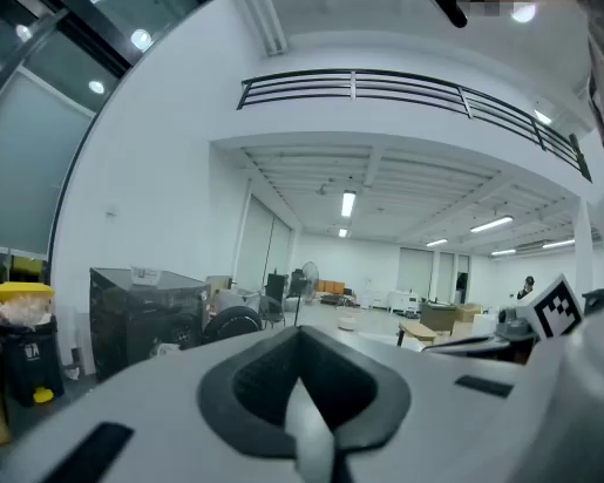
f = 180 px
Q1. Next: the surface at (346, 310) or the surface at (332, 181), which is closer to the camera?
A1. the surface at (332, 181)

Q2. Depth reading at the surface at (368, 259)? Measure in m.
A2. about 6.22 m

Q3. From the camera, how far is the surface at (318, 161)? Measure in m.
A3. about 2.49 m

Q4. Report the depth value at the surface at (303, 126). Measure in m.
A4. about 1.60 m

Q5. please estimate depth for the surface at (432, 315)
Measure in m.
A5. about 3.46 m

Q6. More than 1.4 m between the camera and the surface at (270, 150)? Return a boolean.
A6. true

